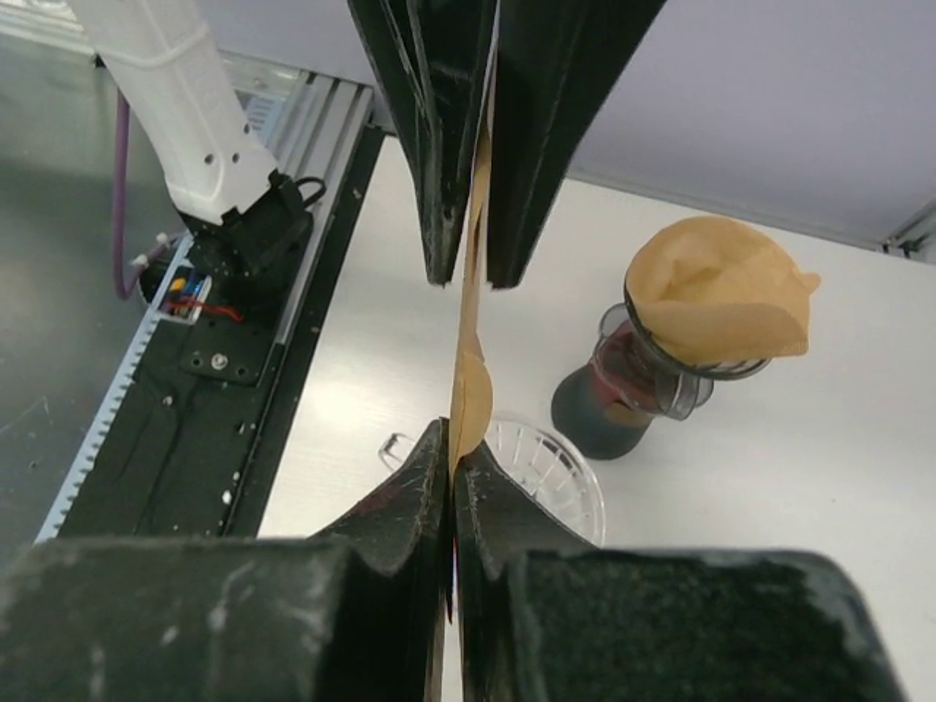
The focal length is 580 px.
**Question:** how far away is the brown paper coffee filter @ column 726, row 266 from the camera in this shot
Give it in millimeters.
**Answer:** 388 millimetres

**Question:** Camera view: the brown paper coffee filter @ column 726, row 266 left or right of the gripper?
**Answer:** right

